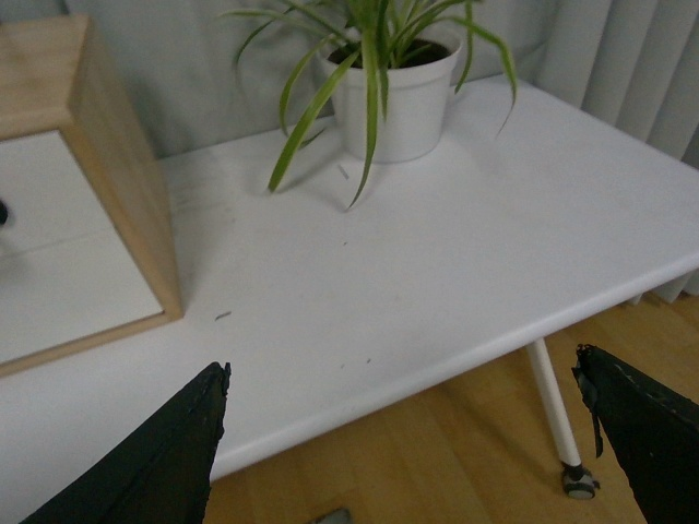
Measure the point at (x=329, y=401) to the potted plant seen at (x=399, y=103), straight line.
340 millimetres.
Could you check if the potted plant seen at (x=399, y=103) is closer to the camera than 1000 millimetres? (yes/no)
Yes.
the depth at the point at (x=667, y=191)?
488 millimetres.
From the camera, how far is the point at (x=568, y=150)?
562 millimetres.
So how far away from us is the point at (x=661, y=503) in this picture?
79 millimetres.
